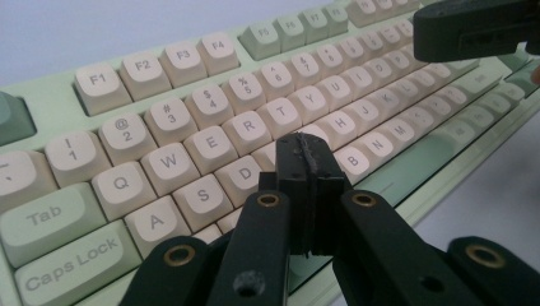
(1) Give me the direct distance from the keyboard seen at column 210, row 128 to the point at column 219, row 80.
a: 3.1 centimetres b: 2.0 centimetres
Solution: a
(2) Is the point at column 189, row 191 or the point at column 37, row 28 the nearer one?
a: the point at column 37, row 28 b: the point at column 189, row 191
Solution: b
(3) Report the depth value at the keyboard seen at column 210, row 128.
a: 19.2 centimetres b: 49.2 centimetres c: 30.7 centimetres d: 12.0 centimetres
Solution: d
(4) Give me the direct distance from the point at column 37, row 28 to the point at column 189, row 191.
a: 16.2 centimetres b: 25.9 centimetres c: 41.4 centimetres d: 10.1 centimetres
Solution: a
